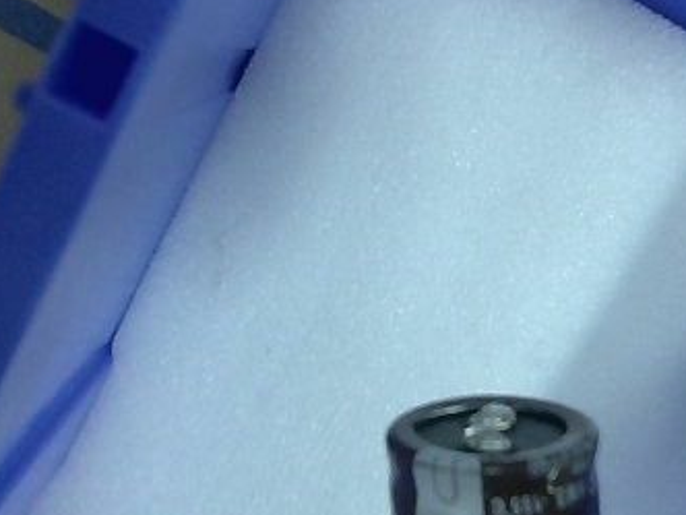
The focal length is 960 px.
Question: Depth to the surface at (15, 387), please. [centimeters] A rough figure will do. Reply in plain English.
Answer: The surface at (15, 387) is at a depth of 19 cm.

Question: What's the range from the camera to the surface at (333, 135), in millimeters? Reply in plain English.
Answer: The depth of the surface at (333, 135) is 265 mm.

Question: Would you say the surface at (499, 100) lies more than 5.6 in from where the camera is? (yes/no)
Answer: Yes

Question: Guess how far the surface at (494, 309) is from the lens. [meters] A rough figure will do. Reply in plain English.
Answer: The distance between the lens and the surface at (494, 309) is 0.27 m.

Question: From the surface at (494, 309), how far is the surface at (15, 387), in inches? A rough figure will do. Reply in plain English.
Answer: Measured point to point, the surface at (494, 309) and the surface at (15, 387) are 5 in apart.

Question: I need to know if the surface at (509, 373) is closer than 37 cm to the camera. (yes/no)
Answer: Yes

